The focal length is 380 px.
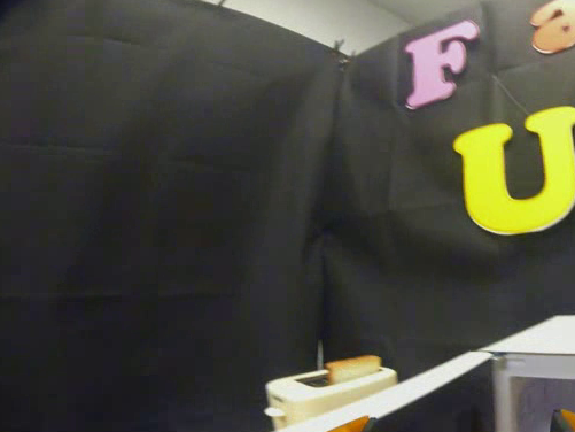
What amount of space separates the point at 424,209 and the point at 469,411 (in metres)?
0.710

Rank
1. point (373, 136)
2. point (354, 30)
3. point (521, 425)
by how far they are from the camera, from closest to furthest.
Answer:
point (521, 425) < point (373, 136) < point (354, 30)

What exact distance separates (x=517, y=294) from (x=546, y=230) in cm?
17.0

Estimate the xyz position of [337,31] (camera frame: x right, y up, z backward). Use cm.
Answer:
(15.2, 120.9, -195.1)

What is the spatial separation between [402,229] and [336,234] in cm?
24.5

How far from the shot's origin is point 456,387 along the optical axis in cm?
23.8

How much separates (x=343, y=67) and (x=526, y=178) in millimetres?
972

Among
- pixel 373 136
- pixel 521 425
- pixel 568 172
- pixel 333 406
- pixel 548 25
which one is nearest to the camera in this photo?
pixel 521 425

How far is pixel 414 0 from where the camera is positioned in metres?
2.121

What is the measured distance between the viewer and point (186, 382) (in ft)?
2.978

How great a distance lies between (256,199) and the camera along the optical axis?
112.3 centimetres

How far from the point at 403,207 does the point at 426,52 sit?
2.025ft

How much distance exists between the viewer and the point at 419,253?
2.860ft

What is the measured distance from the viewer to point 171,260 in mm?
996

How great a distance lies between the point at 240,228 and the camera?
108.8cm

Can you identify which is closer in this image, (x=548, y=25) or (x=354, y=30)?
(x=548, y=25)

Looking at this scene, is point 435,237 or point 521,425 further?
point 435,237

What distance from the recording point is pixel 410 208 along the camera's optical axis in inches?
36.68

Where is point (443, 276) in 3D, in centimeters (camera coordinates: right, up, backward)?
(35.7, -15.9, -80.1)

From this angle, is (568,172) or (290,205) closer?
(568,172)

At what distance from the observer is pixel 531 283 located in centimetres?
62.3

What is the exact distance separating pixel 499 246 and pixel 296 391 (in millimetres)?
542

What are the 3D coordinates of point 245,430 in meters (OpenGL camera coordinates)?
(-0.187, -0.645, -0.905)
